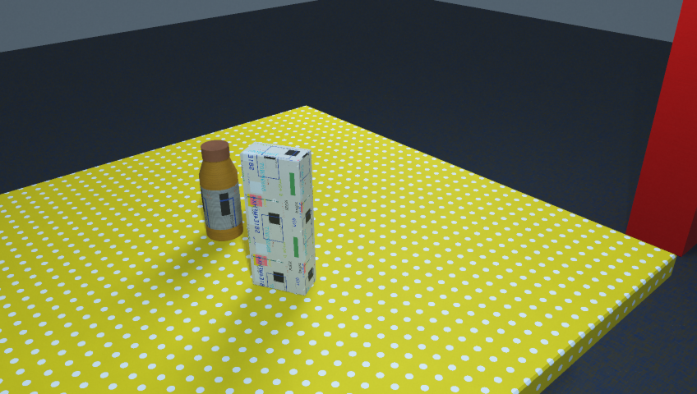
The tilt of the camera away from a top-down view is 62 deg.
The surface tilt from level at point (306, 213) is 90 deg.
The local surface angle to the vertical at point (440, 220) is 90 deg.
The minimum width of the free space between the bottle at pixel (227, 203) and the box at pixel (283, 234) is 75 mm.
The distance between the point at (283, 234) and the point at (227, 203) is 124 mm.
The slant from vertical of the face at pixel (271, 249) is 0 deg.
